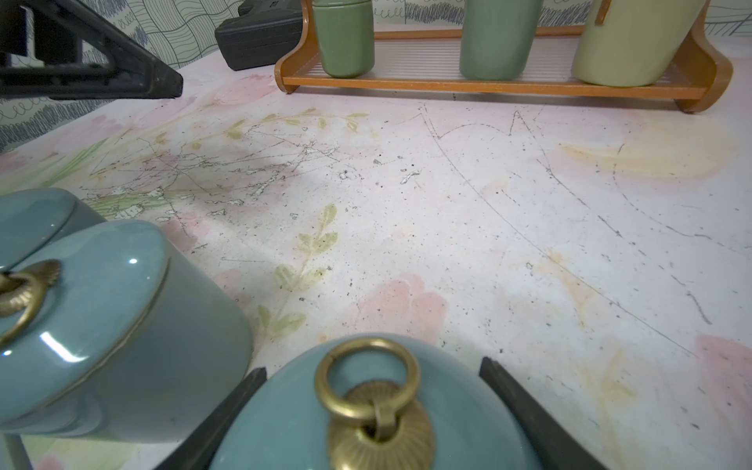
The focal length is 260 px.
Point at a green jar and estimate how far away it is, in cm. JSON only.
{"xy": [343, 18], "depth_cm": 30.9}
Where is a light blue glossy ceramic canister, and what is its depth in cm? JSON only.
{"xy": [129, 356], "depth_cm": 9.7}
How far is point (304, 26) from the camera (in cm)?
41.8
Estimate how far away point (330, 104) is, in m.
0.367
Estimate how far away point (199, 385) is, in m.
0.131
